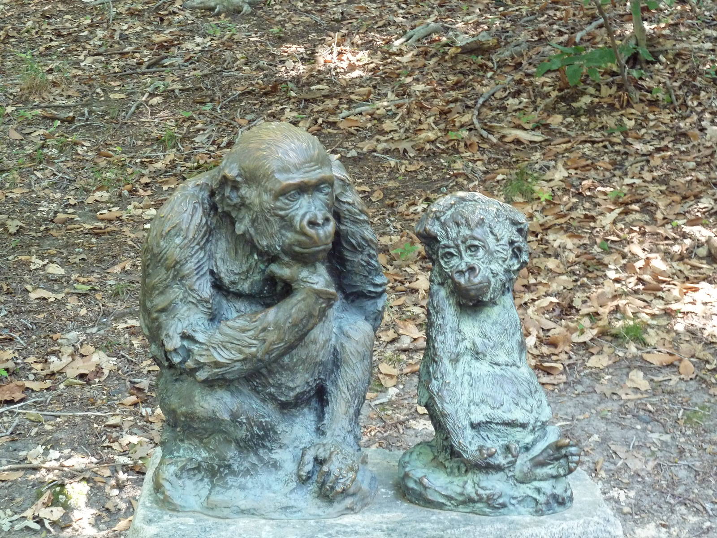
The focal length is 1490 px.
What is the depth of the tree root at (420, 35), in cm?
887.2
